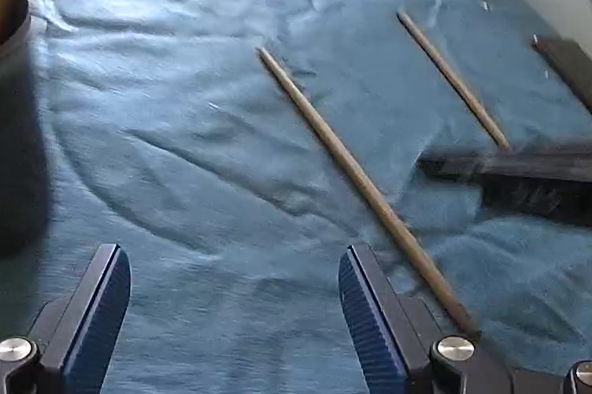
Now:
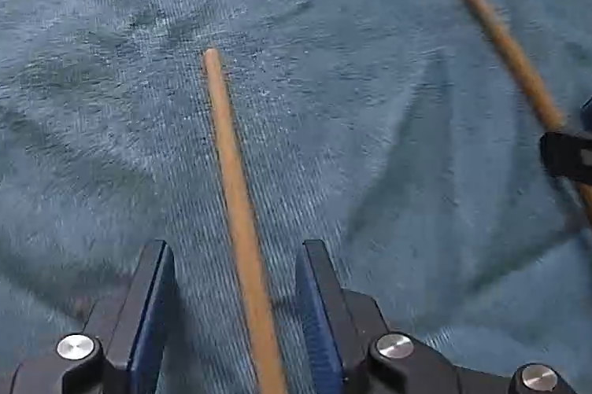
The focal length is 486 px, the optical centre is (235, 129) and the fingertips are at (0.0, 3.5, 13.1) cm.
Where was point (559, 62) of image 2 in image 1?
[519, 134]
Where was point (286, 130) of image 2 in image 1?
[373, 146]
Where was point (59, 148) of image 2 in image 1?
[262, 134]
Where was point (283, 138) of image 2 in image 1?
[370, 149]
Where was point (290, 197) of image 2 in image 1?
[375, 171]
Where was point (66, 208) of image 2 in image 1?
[268, 158]
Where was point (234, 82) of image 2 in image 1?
[345, 123]
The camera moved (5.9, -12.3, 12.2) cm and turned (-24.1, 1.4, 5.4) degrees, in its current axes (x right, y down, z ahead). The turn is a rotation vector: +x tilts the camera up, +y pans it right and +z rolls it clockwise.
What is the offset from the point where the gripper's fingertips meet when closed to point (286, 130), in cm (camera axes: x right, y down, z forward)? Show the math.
In image 1: (373, 146)
Lens distortion: small
Without the rotation = (373, 146) rotated by (24.1, -1.4, -5.4) degrees = (362, -82)
Disparity in y = -82 - 130 = -212 px
Pixels from centre = -82 - 129 = -211 px
Depth = (focal length * move down - pixels from centre * move ahead) / disparity = (486 * (-12.3) - (-211) * 12.2) / (-212) = (-5977.8 - (-2574.2)) / (-212) = -3403.6 / (-212) = 16.1 cm
Right of the camera = (x - centre x) * depth / focal length = (286 - 235) * 16.1 / 486 = 1.7 cm
Down from the camera = (y - centre y) * depth / focal length = (130 - 129) * 16.1 / 486 = 0.0 cm
From the fingertips = (right, down, depth) - fingertips = (1.7, 0.0, 16.1) - (0.0, 3.5, 13.1) = (1.7, -3.5, 3.0) cm
Is that point where the fingertips would close? no
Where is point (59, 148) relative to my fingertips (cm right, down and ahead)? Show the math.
In image 1: (262, 134)
Lens distortion: small
Without the rotation = (262, 134) rotated by (24.1, -1.4, -5.4) degrees = (242, -84)
Disparity in y = -84 - 148 = -232 px
Pixels from centre = -84 - 129 = -213 px
Depth = (focal length * move down - pixels from centre * move ahead) / disparity = (486 * (-12.3) - (-213) * 12.2) / (-232) = (-5977.8 - (-2598.6)) / (-232) = -3379.2 / (-232) = 14.6 cm
Right of the camera ~ -5.6 cm
Down from the camera ~ 0.6 cm
From the fingertips = (right, down, depth) - fingertips = (-5.6, 0.6, 14.6) - (0.0, 3.5, 13.1) = (-5.6, -2.9, 1.5) cm
Is that point where the fingertips would close? no
